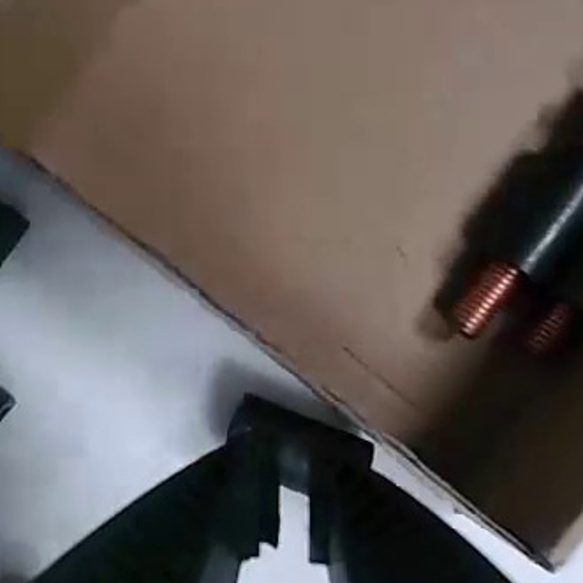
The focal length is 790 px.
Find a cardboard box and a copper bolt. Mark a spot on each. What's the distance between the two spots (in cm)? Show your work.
Cardboard box: at (289, 103), depth ≈ 19.6 cm
Copper bolt: at (497, 284), depth ≈ 19.0 cm
Offset in the image plane ≈ 6.8 cm
Depth offset = 19.6 - 19.0 = 0.6 cm
Total distance = √(offset in the image plane² + depth offset²) = √(6.8² + 0.6²) = 6.8 cm
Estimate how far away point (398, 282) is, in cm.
19.9
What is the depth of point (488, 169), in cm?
20.1
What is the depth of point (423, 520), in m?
0.117
